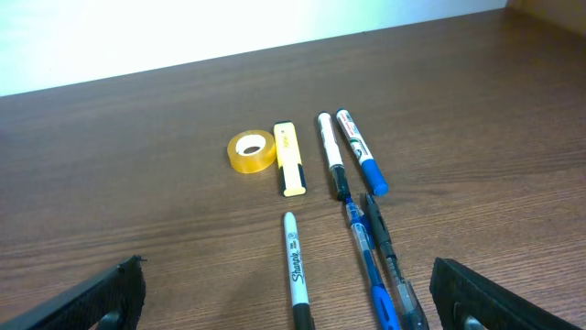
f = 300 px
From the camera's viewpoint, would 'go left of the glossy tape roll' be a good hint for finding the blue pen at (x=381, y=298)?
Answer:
No
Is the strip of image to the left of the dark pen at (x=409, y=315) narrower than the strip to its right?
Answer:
No
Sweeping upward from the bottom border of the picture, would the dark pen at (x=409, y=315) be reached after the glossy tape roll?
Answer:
No
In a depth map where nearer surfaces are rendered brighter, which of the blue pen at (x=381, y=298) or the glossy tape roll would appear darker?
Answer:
The glossy tape roll
